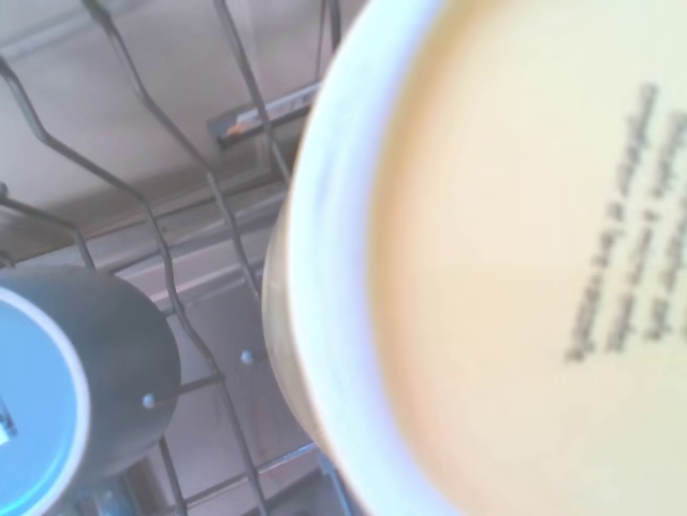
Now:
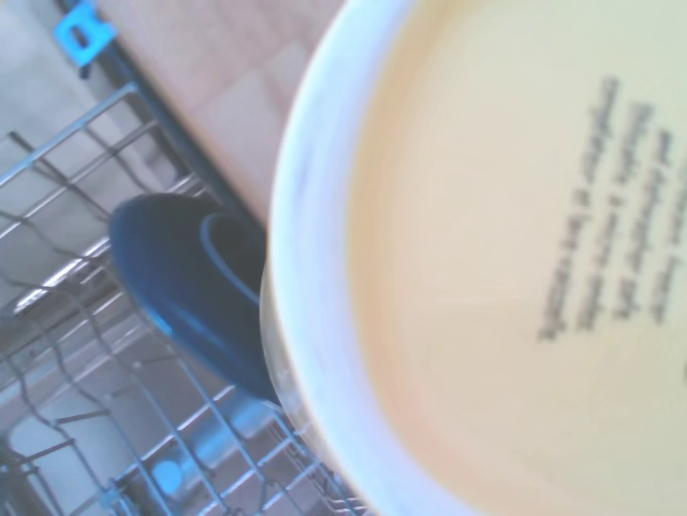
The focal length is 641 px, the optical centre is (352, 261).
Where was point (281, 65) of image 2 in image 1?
out of view
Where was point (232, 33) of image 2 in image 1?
out of view
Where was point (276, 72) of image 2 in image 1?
out of view
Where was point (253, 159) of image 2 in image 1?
out of view
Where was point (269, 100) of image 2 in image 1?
out of view
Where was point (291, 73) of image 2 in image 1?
out of view
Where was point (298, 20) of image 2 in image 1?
out of view
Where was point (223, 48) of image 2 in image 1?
out of view
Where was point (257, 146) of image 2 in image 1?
out of view
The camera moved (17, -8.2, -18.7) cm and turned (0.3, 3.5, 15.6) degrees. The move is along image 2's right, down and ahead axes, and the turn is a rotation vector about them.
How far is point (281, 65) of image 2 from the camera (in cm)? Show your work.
In image 1: out of view, so can't triangulate
Estimated depth ≈ 21.3 cm
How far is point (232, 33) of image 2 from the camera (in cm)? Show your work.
In image 1: out of view, so can't triangulate
Estimated depth ≈ 21.2 cm
